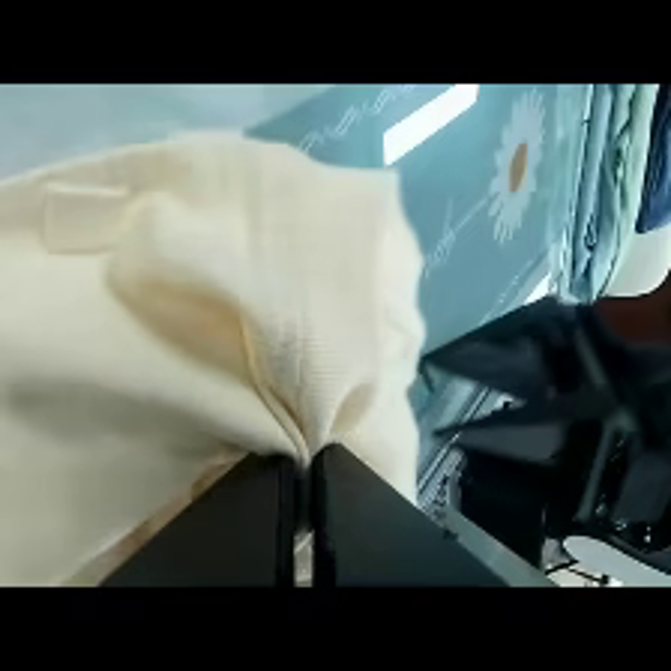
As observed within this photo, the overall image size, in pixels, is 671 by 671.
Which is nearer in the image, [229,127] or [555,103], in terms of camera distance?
[229,127]

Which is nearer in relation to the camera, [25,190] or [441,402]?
[25,190]

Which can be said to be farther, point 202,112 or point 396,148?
point 396,148

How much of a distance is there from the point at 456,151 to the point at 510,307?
22.4cm

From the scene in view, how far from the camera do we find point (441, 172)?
18.07 inches

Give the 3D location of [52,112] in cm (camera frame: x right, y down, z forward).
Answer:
(-7.7, -7.0, 21.3)

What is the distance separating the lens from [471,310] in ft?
1.874

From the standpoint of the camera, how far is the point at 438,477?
1.889ft

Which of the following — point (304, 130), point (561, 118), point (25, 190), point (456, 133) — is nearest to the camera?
point (25, 190)

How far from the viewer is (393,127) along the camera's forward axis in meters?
0.391

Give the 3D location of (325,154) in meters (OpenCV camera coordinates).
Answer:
(0.006, -0.091, 0.339)

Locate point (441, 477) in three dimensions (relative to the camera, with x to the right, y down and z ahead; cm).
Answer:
(10.4, 10.6, 58.3)

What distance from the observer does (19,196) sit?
0.207 meters

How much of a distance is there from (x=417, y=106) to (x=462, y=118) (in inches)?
2.71

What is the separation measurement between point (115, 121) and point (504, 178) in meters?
0.397

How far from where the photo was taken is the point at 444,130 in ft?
1.468

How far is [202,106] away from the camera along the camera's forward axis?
0.868 ft

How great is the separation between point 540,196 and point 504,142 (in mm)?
129

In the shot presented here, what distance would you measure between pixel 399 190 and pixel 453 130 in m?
0.076

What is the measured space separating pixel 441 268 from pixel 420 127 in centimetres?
11.2

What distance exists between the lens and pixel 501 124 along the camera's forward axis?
20.81 inches

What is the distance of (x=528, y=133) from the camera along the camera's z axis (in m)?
0.585

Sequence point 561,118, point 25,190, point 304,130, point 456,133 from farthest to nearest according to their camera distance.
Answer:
point 561,118 → point 456,133 → point 304,130 → point 25,190
